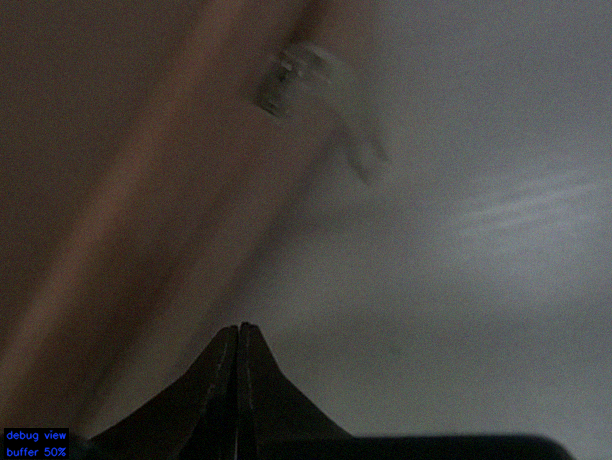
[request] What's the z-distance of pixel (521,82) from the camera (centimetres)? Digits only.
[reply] 21.1
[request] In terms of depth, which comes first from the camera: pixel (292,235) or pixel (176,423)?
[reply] pixel (176,423)
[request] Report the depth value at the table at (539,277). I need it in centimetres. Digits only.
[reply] 20.2
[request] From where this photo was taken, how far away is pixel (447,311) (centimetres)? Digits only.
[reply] 20.7
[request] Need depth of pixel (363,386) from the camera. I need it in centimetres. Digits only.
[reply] 21.1
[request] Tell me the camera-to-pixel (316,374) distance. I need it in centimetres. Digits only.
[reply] 21.5
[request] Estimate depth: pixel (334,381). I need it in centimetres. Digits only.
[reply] 21.4
